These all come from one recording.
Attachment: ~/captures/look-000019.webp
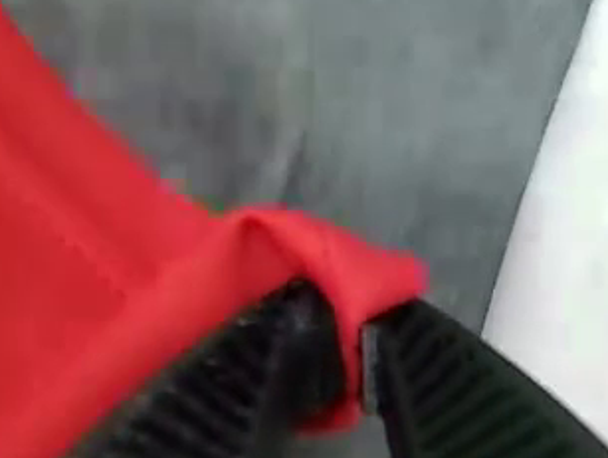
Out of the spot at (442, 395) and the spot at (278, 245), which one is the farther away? The spot at (278, 245).
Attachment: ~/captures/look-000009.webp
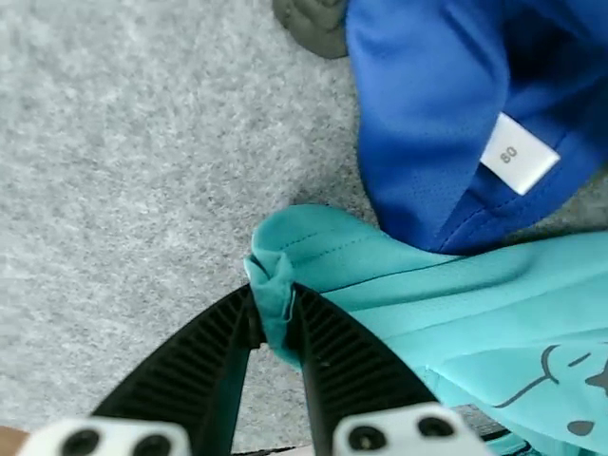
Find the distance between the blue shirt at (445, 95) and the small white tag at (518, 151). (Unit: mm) About 25mm.
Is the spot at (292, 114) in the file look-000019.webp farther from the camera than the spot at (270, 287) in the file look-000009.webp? Yes.
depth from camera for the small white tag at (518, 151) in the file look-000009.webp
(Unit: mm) About 115mm.
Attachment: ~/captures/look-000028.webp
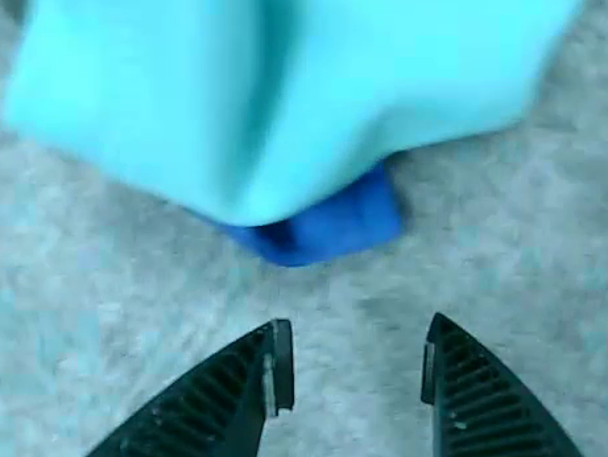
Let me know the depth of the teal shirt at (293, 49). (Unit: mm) About 108mm.
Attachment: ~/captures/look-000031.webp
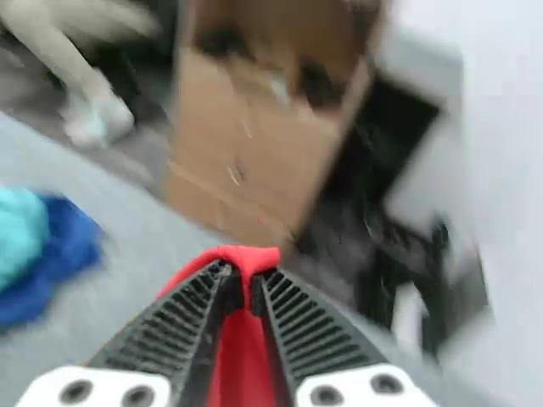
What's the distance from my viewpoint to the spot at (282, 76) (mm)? About 958mm.
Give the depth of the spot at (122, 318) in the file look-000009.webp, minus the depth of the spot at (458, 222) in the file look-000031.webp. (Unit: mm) -1171mm.
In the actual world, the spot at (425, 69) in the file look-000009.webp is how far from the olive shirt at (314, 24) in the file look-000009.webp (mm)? About 31mm.
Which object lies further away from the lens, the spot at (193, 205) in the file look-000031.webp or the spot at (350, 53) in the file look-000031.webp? The spot at (193, 205) in the file look-000031.webp.
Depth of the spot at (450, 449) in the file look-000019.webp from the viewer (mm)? About 99mm.
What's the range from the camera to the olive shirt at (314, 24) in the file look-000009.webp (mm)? About 104mm.
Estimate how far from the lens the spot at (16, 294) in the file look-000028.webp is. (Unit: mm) About 160mm.
